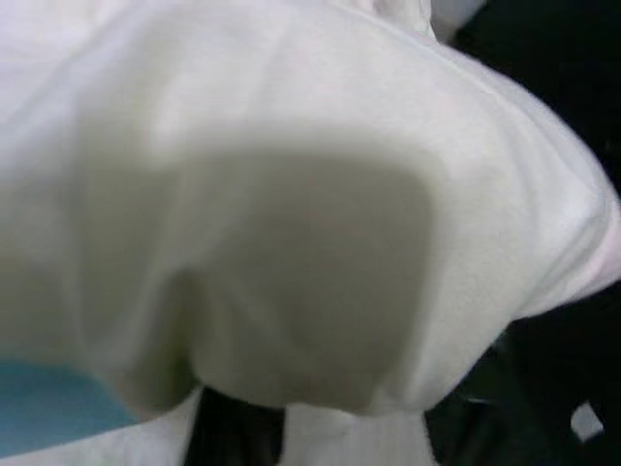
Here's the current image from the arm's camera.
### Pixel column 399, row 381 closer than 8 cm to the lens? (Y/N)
Y

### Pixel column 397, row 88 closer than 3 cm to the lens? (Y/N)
N

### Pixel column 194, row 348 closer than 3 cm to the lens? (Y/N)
N

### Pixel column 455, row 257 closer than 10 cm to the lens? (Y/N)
Y

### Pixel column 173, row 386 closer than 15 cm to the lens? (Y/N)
Y

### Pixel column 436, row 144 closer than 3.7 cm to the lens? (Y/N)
N

